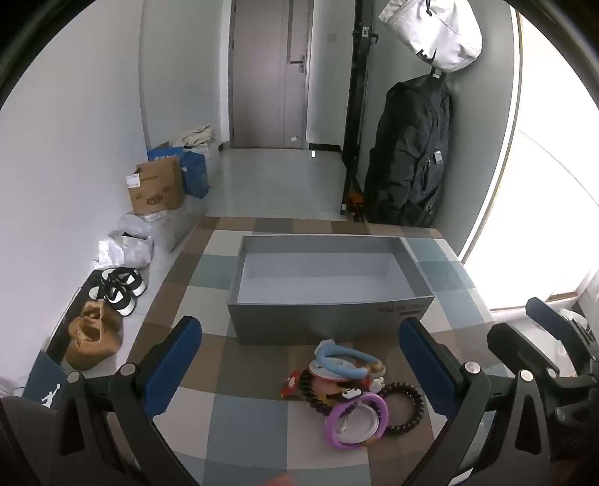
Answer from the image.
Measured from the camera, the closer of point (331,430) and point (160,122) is point (331,430).
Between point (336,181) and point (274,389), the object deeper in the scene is point (336,181).
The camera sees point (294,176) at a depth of 169.8 cm.
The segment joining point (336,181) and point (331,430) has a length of 167.6 cm.
